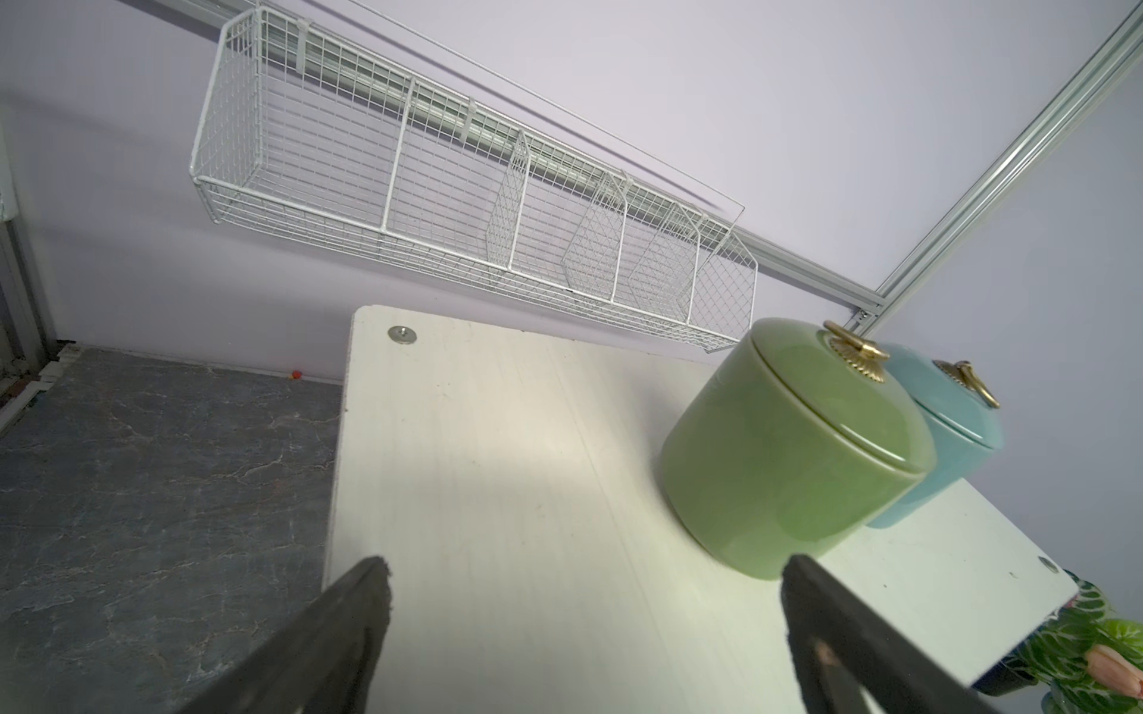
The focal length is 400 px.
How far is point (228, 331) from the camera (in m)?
0.51
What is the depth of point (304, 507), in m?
0.43
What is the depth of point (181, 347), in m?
0.50
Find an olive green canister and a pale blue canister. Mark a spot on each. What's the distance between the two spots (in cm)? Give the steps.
Olive green canister: pixel (798, 457), depth ≈ 13.8 cm
Pale blue canister: pixel (958, 426), depth ≈ 19.1 cm
Gap in the image plane ≈ 10.6 cm
Depth gap = 19.1 - 13.8 = 5.3 cm
Total distance = sqrt(gap in the image plane^2 + depth gap^2) = sqrt(10.6^2 + 5.3^2) = 11.9 cm
